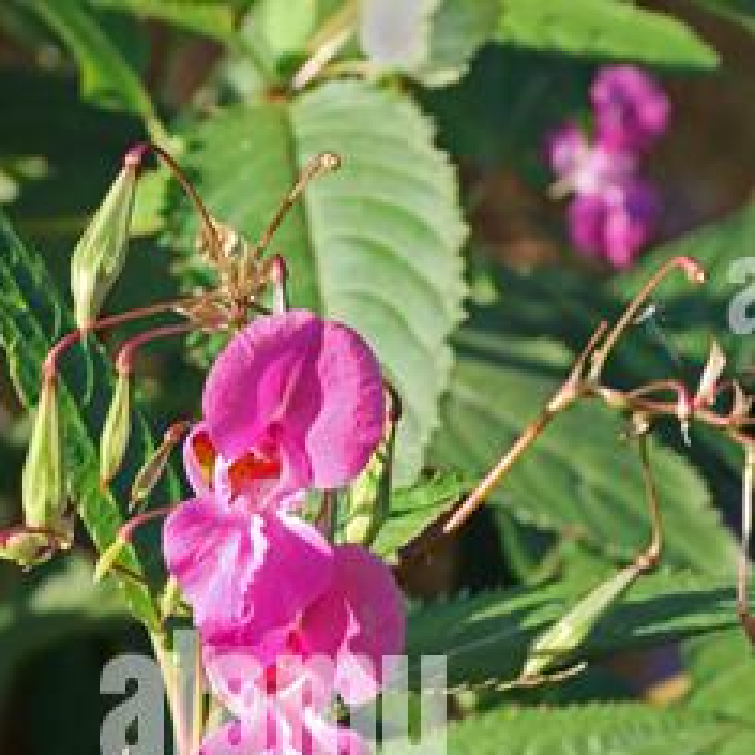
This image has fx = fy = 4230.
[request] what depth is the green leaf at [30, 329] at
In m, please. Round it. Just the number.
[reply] 0.51
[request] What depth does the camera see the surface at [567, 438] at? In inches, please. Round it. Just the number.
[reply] 27
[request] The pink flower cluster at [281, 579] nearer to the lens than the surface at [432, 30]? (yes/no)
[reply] yes
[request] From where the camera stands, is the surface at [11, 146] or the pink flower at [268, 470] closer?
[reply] pink flower at [268, 470]
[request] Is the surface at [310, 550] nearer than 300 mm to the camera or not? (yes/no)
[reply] no
